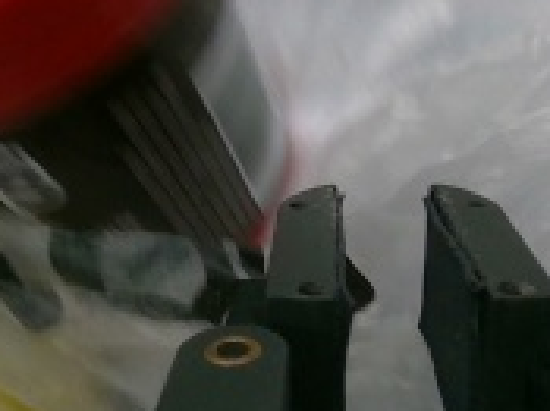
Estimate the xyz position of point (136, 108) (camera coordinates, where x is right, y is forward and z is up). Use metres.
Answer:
(-0.019, 0.098, 0.014)

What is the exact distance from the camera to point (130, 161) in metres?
0.104

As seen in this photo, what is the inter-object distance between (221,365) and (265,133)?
0.070 m

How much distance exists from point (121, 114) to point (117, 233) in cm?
2.6

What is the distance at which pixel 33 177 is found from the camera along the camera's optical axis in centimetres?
10.0

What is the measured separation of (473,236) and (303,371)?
2.9 centimetres

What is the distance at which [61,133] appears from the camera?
9.4 centimetres

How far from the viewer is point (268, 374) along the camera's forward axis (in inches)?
2.56

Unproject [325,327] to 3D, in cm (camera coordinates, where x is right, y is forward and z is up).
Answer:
(0.6, 7.3, -1.3)

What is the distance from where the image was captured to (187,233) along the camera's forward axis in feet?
0.397

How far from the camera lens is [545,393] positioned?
7.2cm

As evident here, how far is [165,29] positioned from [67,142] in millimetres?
20

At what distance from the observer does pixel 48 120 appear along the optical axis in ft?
0.301

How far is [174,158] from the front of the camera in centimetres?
10.8

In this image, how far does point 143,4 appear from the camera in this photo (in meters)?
0.090

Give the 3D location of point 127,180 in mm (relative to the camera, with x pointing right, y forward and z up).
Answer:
(-22, 107, 4)
